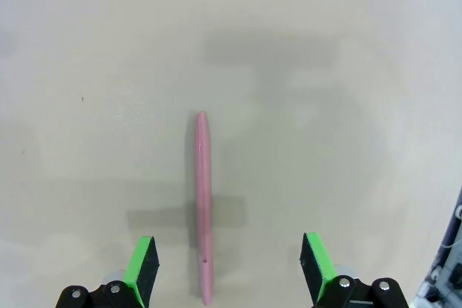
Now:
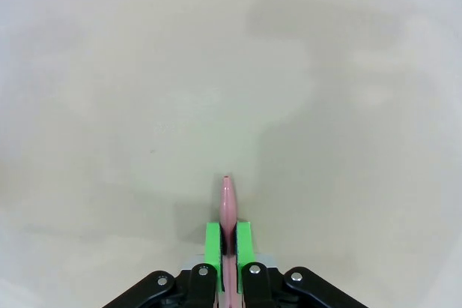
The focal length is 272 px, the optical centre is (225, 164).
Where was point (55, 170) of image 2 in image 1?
out of view
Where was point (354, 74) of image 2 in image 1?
[269, 32]
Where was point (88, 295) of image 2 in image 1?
[18, 268]
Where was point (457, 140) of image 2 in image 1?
[375, 98]
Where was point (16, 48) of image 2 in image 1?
out of view
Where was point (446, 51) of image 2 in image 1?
[359, 18]
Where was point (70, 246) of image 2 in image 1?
[1, 209]
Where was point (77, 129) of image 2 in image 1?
[20, 81]
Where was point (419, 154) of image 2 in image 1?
[336, 108]
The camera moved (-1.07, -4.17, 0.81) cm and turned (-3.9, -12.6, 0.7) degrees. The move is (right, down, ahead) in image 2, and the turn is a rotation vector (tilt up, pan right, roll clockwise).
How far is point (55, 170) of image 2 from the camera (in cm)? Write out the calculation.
In image 1: out of view, so can't triangulate
Estimated depth: about 16.5 cm
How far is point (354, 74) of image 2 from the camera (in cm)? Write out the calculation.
In image 1: (269, 32)
Lens distortion: too large to triangulate
Estimated depth: about 12.4 cm
